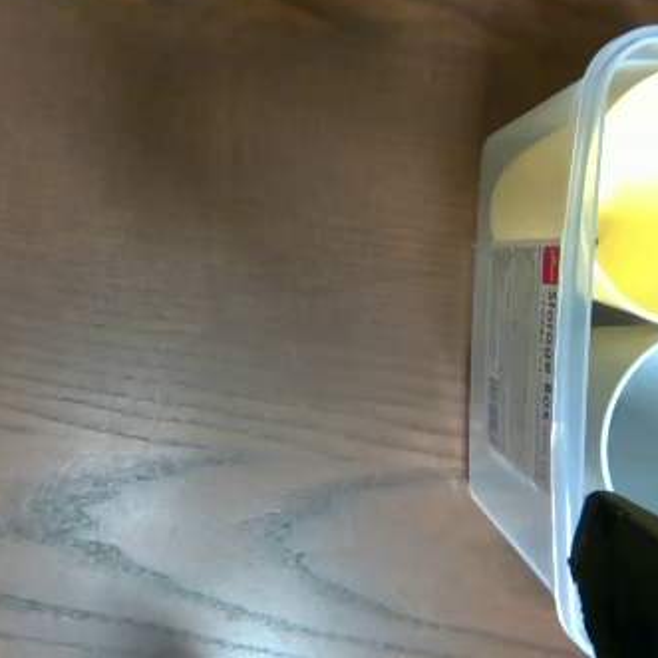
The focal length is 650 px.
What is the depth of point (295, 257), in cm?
27.1
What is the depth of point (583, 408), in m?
0.182
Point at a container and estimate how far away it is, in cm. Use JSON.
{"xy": [537, 317], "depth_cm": 20.6}
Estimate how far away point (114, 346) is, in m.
0.268
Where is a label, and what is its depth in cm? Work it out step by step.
Position in the image: (519, 283)
Endpoints: (516, 469), (524, 246)
Span in the image = √((524 - 516)² + (469 - 246)²) = 223 px
True span ≈ 7.8 cm
Distance = focal length × true span / span in the image = 650 × 7.8 / 223 = 22.7 cm
